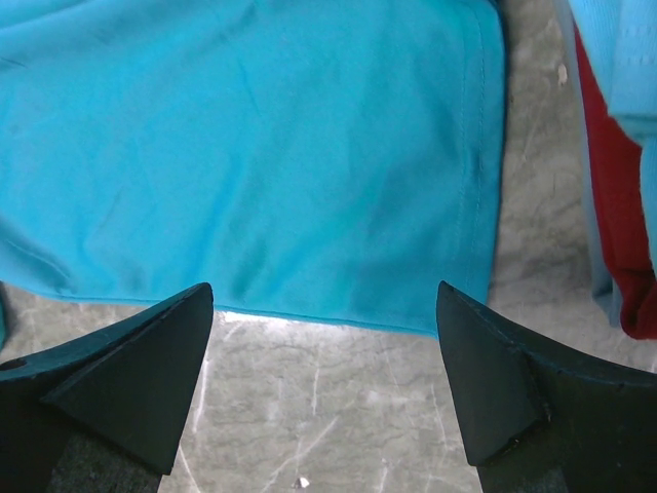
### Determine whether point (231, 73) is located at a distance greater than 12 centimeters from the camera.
yes

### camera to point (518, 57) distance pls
17.5 centimeters

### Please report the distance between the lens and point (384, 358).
22.0 centimeters

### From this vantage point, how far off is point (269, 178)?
22.2 centimeters

